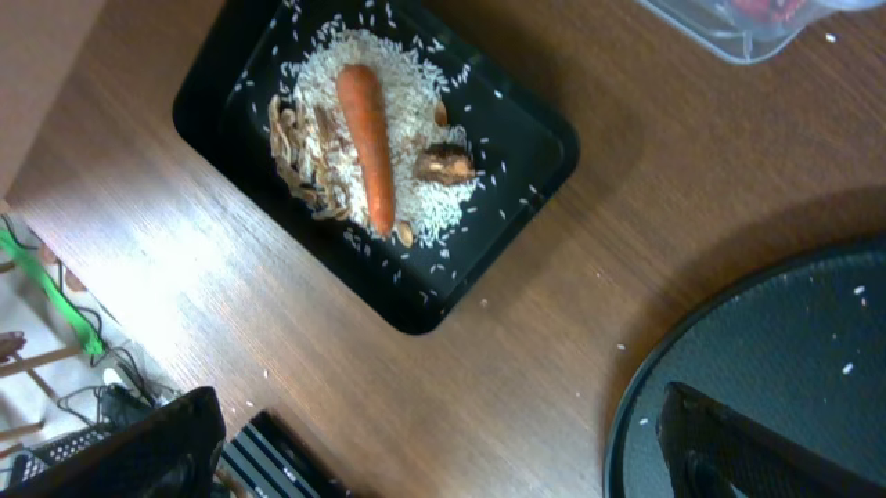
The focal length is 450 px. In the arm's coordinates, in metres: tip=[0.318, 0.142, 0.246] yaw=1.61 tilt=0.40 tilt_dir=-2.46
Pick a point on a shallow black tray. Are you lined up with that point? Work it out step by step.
Shallow black tray: pixel (231, 83)
Spot straight below the gripper: (526, 250)
Gap right in the picture ~ -0.245 m
Gap up in the picture ~ 0.130 m
Picture right, in the arm's axes = (cos(yaw), sin(yaw)) = (cos(1.61), sin(1.61)) = (-0.039, 0.999)
Picture up, in the arm's axes = (-sin(yaw), cos(yaw)) = (-0.999, -0.039)
Move = gap right * picture right + gap up * picture up = -0.245 * (-0.039, 0.999) + 0.130 * (-0.999, -0.039) = (-0.120, -0.250) m
New position = tip + move = (0.318, 0.142) + (-0.120, -0.250) = (0.198, -0.108) m
Length of the move = sqrt((-0.120)**2 + (-0.250)**2) = 0.277 m
Lined up (within 0.02 m)? 0.277 >= 0.02, so no
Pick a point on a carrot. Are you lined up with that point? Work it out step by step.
Carrot: pixel (357, 85)
Spot straight below the gripper: (526, 250)
Gap right in the picture ~ -0.119 m
Gap up in the picture ~ 0.117 m
Picture right, in the arm's axes = (cos(yaw), sin(yaw)) = (cos(1.61), sin(1.61)) = (-0.039, 0.999)
Picture up, in the arm's axes = (-sin(yaw), cos(yaw)) = (-0.999, -0.039)
Move = gap right * picture right + gap up * picture up = -0.119 * (-0.039, 0.999) + 0.117 * (-0.999, -0.039) = (-0.112, -0.123) m
New position = tip + move = (0.318, 0.142) + (-0.112, -0.123) = (0.206, 0.019) m
Length of the move = sqrt((-0.112)**2 + (-0.123)**2) = 0.166 m
Lined up (within 0.02 m)? 0.166 >= 0.02, so no
